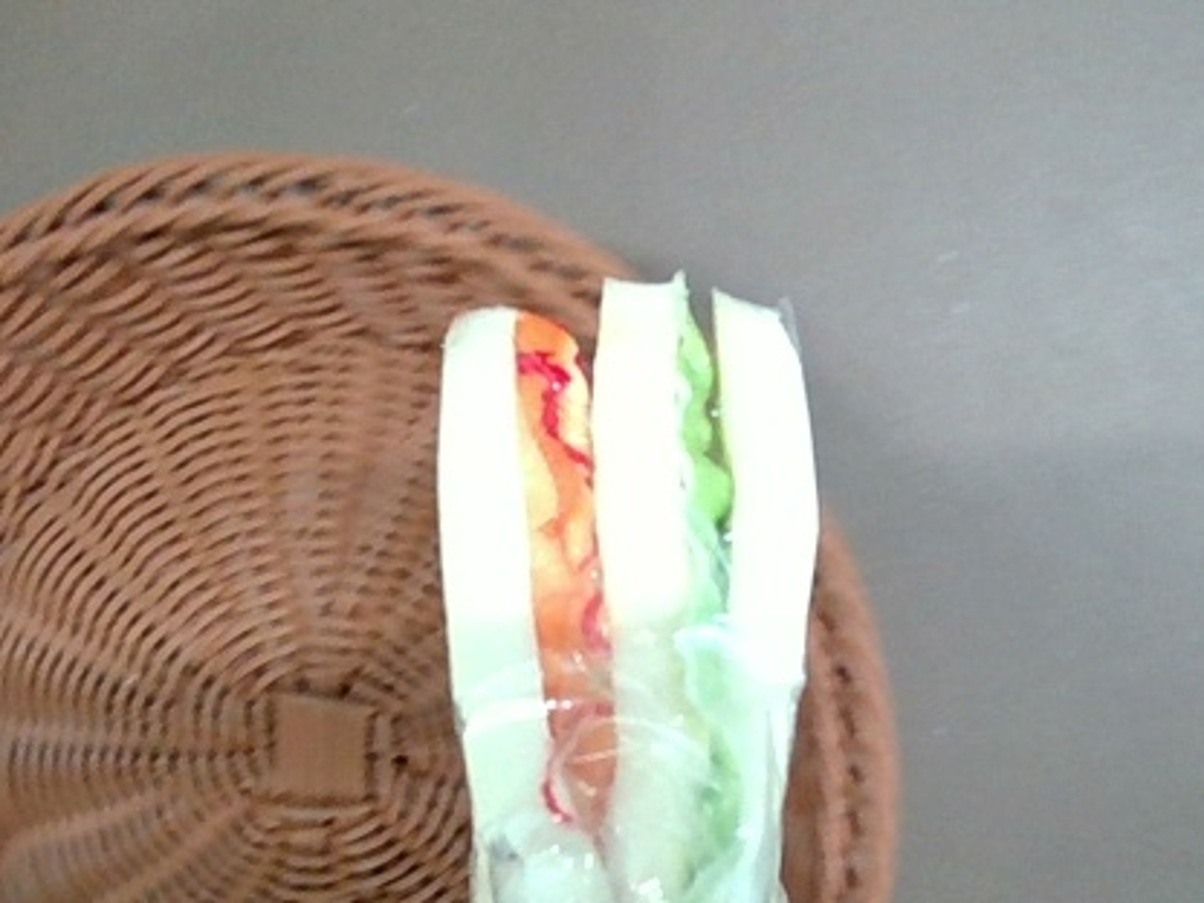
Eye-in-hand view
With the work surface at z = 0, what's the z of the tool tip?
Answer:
The tool tip's height over the work surface is 0.147 m.
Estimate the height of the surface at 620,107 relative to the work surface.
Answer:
Measured up from the work surface, the surface at 620,107 is at 0.000 m.
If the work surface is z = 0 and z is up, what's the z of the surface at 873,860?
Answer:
The surface at 873,860 is 0.056 m above the work surface.
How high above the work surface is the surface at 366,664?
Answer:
Relative to the work surface, the height of the surface at 366,664 is 0.016 m.
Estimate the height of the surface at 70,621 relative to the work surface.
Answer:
The surface at 70,621 is 0.017 m above the work surface.
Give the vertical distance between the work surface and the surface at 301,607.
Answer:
Relative to the work surface, the height of the surface at 301,607 is 0.016 m.
